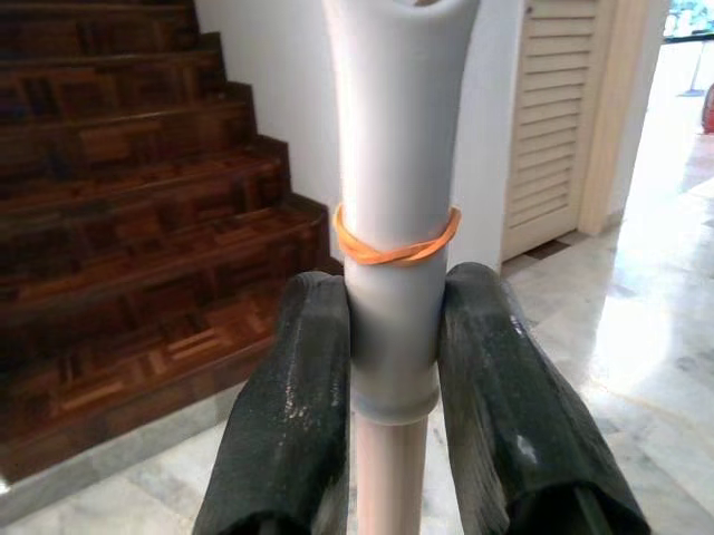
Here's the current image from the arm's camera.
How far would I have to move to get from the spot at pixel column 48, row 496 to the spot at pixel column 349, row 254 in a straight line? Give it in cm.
Approx. 112 centimeters
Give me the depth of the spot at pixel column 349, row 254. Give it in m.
Approx. 0.08 meters
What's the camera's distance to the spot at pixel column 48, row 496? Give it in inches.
Approx. 35 inches
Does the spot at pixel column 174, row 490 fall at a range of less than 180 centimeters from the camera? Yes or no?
Yes
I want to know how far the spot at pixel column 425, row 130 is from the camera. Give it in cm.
Approx. 7 centimeters
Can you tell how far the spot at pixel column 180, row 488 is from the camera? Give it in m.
Approx. 0.93 meters
